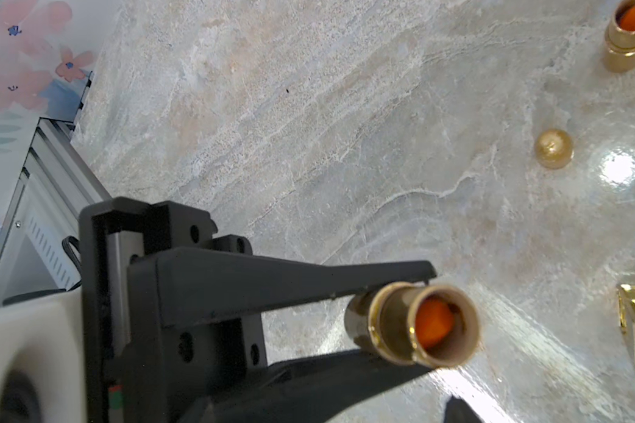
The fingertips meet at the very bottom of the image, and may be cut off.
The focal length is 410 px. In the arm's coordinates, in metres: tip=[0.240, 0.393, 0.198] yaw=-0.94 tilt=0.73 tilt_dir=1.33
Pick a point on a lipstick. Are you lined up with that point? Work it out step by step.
Lipstick: at (414, 328)
Spot straight below the gripper: (363, 396)
Gap right in the image ≈ 0.019 m
Gap up in the image ≈ 0.021 m
Image right, in the arm's axes = (cos(yaw), sin(yaw)) = (cos(-0.94), sin(-0.94)) = (0.590, -0.808)
Image up, in the arm's axes = (-sin(yaw), cos(yaw)) = (0.808, 0.590)
Move = gap right * image right + gap up * image up = 0.019 * (0.590, -0.808) + 0.021 * (0.808, 0.590) = (0.028, -0.003) m
Goal = tip + move = (0.240, 0.393) + (0.028, -0.003) = (0.268, 0.390) m
Distance to move = sqrt(0.028^2 + (-0.003)^2) = 0.028 m
Lined up (within 0.02 m)? 0.028 >= 0.02, so no
